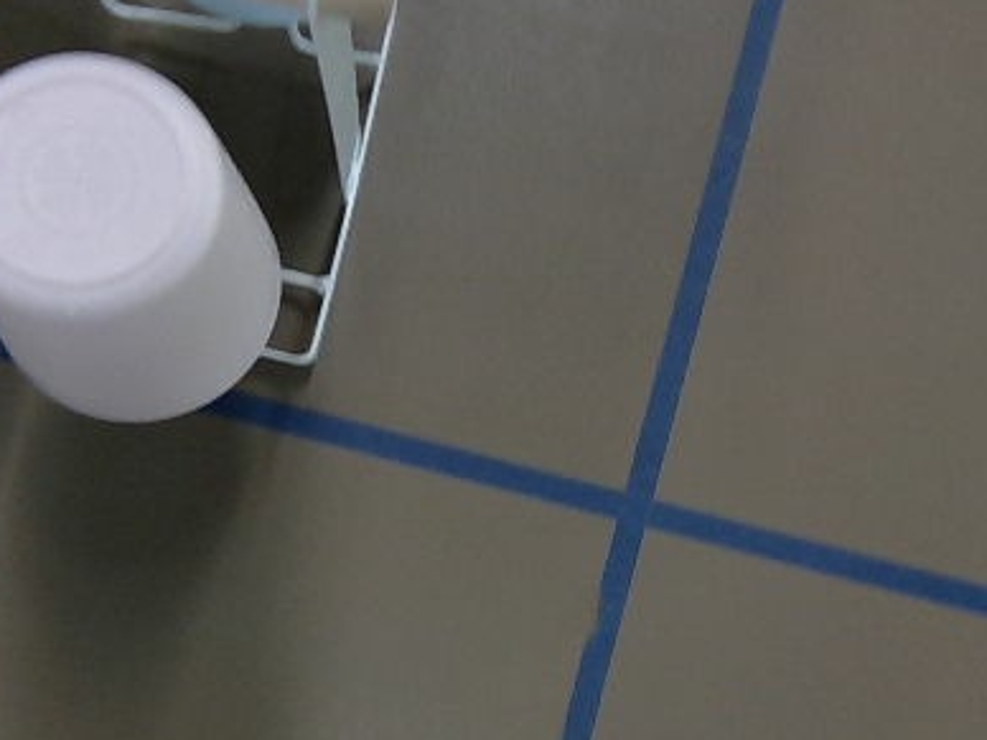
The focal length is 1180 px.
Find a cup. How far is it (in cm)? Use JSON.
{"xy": [105, 230], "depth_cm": 23.1}
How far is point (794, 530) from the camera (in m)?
0.392
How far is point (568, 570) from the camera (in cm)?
39.1
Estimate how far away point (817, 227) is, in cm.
39.5
